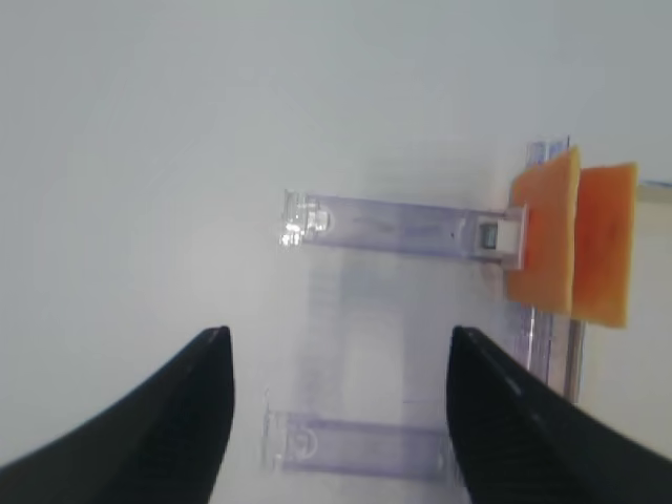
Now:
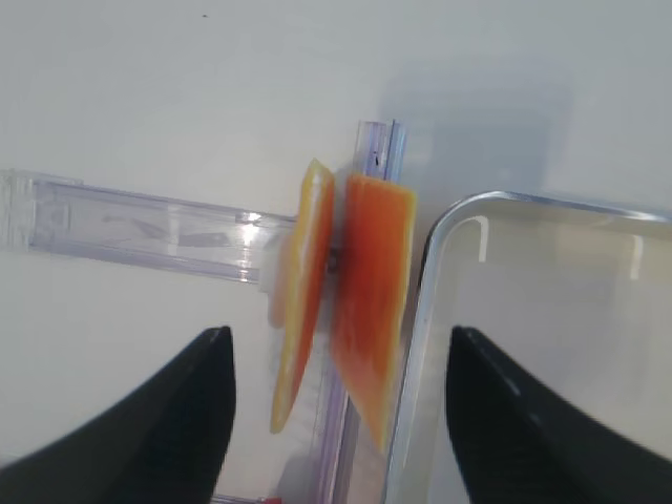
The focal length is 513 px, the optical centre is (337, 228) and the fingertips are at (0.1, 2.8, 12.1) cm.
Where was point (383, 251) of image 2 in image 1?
[609, 205]
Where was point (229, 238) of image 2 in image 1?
[442, 229]
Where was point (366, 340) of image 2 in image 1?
[593, 266]
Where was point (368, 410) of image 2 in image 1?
[603, 306]
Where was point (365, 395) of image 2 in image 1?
[596, 300]
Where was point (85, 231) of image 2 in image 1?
[341, 229]
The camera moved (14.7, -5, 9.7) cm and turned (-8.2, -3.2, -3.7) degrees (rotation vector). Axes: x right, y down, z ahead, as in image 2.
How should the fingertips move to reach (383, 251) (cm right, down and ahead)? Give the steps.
Match in image 1: (609, 205)
Lens distortion: small
With the camera's turn undone = (609, 205) rotated by (8.2, 3.2, 3.7) degrees = (655, 148)
Shift in x = 655 − 383 = 272 px
Pixels from centre = 655 − 337 = 318 px
Depth = (focal length × move right − pixels from centre × move ahead) ÷ shift = (513 × 14.7 − 318 × 9.7) ÷ 272 = (7541.1 − 3084.6) ÷ 272 = 4456.5 ÷ 272 = 16.4 cm
Right of the camera = (x − centre x) × depth ÷ focal length = (383 − 337) × 16.4 ÷ 513 = 1.5 cm
Down from the camera = (y − centre y) × depth ÷ focal length = (251 − 228) × 16.4 ÷ 513 = 0.7 cm
Offset = (right, down, depth) − fingertips = (1.5, 0.7, 16.4) − (0.1, 2.8, 12.1) = (1.4, -2.1, 4.3) cm
If I closed now, would that point be between the fingertips? no
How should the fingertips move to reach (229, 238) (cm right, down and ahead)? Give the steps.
Match in image 1: (442, 229)
Lens distortion: small
With the camera's turn undone = (442, 229) rotated by (8.2, 3.2, 3.7) degrees = (475, 163)
Shift in x = 475 − 229 = 246 px
Pixels from centre = 475 − 337 = 138 px
Depth = (focal length × move right − pixels from centre × move ahead) ÷ shift = (513 × 14.7 − 138 × 9.7) ÷ 246 = (7541.1 − 1338.6) ÷ 246 = 6202.5 ÷ 246 = 25.2 cm
Right of the camera = (x − centre x) × depth ÷ focal length = (229 − 337) × 25.2 ÷ 513 = -5.3 cm
Down from the camera = (y − centre y) × depth ÷ focal length = (238 − 228) × 25.2 ÷ 513 = 0.5 cm
Offset = (right, down, depth) − fingertips = (-5.3, 0.5, 25.2) − (0.1, 2.8, 12.1) = (-5.4, -2.3, 13.1) cm
If I closed now, would that point be between the fingertips? no
